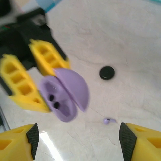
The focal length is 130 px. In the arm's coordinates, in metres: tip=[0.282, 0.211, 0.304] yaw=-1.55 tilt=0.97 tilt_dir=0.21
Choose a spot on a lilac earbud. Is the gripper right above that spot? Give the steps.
Lilac earbud: at (108, 120)
Going straight down, the gripper lands at: (109, 144)
Gap right in the image: about 0.006 m
Gap up in the image: about 0.059 m
Image right, in the arm's axes = (cos(yaw), sin(yaw)) = (cos(-1.55), sin(-1.55)) = (0.021, -1.000)
Image up, in the arm's axes = (-sin(yaw), cos(yaw)) = (1.000, 0.021)
Move = gap right * image right + gap up * image up = 0.006 * (0.021, -1.000) + 0.059 * (1.000, 0.021) = (0.059, -0.005) m
New position = tip + move = (0.282, 0.211) + (0.059, -0.005) = (0.341, 0.206) m
Distance to move = sqrt(0.059^2 + (-0.005)^2) = 0.059 m
Lined up (within 0.02 m)? 0.059 >= 0.02, so no
